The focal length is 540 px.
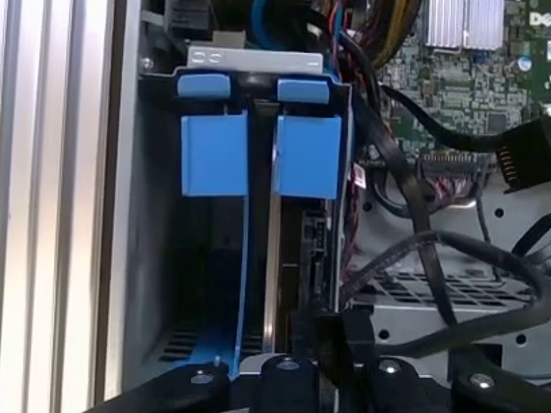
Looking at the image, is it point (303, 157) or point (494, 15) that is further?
point (494, 15)

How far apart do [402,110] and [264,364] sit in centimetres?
22.3

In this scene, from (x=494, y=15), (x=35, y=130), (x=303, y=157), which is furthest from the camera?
(x=35, y=130)

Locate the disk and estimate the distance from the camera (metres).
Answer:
(280, 270), 0.183 metres

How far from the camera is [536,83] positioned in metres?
0.307

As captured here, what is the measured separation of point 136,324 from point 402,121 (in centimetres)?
18.9

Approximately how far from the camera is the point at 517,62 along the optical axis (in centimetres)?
30.5

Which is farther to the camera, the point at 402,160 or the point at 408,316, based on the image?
the point at 408,316

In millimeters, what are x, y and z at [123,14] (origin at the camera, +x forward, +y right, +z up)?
(160, -46, 59)

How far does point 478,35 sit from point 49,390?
13.11 inches

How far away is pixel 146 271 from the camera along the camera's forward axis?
209mm

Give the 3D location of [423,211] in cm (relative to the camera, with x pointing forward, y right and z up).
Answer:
(21.3, 5.9, -0.2)

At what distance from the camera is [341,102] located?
0.578 ft

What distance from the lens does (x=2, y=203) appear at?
0.328 meters

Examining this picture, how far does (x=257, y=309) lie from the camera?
8.37 inches

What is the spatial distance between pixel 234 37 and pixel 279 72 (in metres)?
0.062

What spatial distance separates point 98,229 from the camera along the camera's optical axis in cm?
33.1

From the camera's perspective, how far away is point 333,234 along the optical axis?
7.16 inches
